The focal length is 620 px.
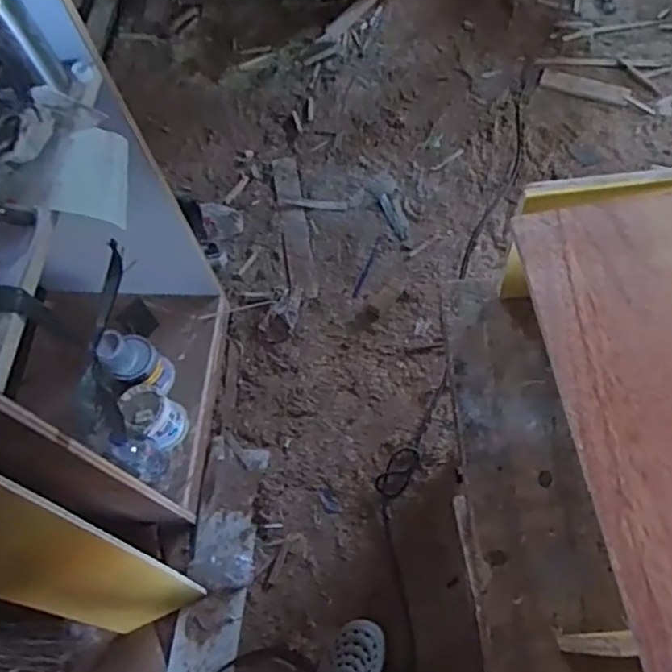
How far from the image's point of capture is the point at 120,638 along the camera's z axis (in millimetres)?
1416

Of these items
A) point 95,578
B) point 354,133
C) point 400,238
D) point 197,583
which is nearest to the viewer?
point 95,578

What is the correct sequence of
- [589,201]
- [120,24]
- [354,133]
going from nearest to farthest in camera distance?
[589,201] → [354,133] → [120,24]

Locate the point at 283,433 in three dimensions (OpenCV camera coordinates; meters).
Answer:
(-0.133, 0.253, 1.605)

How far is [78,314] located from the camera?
5.412 ft

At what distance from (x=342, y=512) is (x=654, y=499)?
1124mm

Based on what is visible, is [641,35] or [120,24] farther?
[120,24]

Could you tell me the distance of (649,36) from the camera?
7.012ft

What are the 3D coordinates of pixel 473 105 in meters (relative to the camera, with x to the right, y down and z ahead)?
(0.449, -0.746, 2.025)

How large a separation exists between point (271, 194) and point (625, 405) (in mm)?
1653

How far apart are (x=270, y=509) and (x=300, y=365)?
0.391m

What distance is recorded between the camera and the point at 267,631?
1.406 meters

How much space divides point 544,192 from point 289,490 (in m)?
1.131

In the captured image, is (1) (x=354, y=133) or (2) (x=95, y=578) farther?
(1) (x=354, y=133)

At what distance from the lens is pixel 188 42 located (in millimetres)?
2412

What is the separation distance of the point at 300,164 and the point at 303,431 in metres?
0.900

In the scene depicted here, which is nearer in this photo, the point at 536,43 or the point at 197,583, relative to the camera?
the point at 197,583

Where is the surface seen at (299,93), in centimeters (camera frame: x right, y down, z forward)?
(-12.2, -83.1, 217.5)

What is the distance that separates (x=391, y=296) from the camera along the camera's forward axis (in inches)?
68.53

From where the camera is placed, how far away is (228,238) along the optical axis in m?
1.908

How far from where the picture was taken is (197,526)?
1.520 m

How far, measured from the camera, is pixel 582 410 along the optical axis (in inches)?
18.78

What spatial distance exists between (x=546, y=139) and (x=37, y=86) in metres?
1.498
